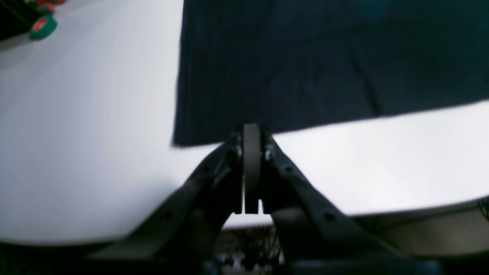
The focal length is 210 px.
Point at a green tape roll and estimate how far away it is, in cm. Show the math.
Location: (42, 27)
Edges: (30, 38), (54, 17)
Size in pixels = sqrt((54 - 30)^2 + (38 - 17)^2) = 32 px
Actual size: about 6.0 cm
Depth = focal length * actual size / size in pixels = 210 * 6.0 / 32 = 39.4 cm
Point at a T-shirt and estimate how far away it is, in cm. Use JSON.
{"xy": [325, 57], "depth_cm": 25.9}
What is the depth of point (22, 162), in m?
0.280
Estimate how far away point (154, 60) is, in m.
0.312
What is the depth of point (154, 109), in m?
0.274
